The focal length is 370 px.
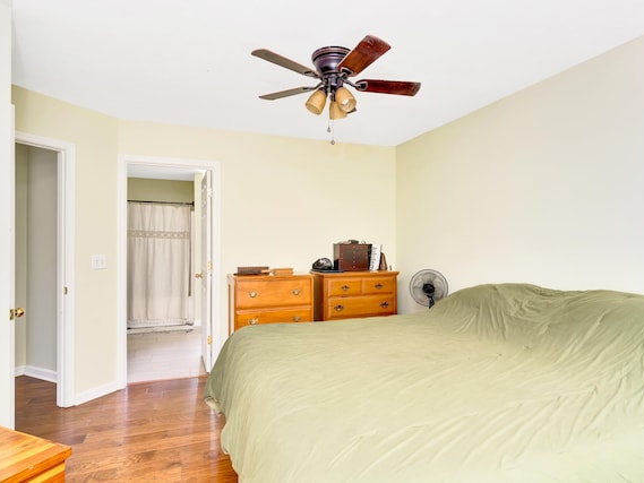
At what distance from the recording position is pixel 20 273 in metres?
3.58

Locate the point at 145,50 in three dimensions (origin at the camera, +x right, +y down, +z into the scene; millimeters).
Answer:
(-1001, -1087, 2130)

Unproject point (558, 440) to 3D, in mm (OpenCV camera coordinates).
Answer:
(682, 574, 1039)

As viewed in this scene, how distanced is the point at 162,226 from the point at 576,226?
5.39 meters

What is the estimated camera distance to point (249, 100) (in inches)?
112

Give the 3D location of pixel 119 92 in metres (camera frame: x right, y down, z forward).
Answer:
(-1.47, -1.08, 2.72)

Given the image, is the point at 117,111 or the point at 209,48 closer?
the point at 209,48

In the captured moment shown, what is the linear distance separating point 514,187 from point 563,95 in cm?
65

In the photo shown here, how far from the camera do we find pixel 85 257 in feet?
10.1

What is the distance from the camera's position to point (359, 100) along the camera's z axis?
2.79 meters

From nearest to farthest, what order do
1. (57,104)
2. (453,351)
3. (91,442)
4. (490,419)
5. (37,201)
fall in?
(490,419) < (453,351) < (91,442) < (57,104) < (37,201)

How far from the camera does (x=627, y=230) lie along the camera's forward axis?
1.94 m

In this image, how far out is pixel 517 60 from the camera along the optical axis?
216 centimetres

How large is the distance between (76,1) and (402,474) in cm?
227

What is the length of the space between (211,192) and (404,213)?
2016 mm

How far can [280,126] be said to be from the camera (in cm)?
346

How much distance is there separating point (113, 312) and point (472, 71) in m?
3.40

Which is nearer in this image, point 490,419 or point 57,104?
point 490,419

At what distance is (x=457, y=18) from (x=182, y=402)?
3.20 metres

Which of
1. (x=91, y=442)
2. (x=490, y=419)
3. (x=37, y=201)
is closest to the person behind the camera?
(x=490, y=419)

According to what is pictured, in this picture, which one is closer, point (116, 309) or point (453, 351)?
point (453, 351)

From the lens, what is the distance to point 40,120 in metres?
2.79

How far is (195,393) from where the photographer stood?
3.17 metres
